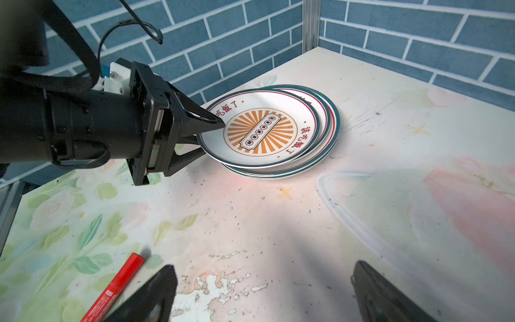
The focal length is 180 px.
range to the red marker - 20 cm
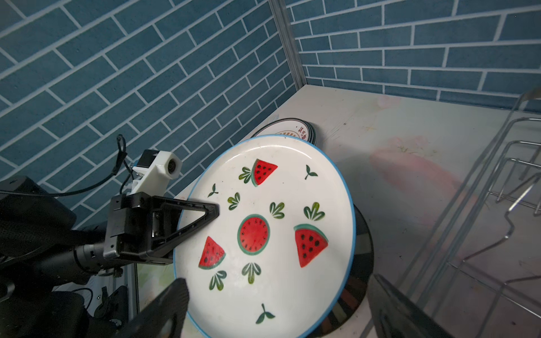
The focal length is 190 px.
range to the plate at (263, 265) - 19 cm
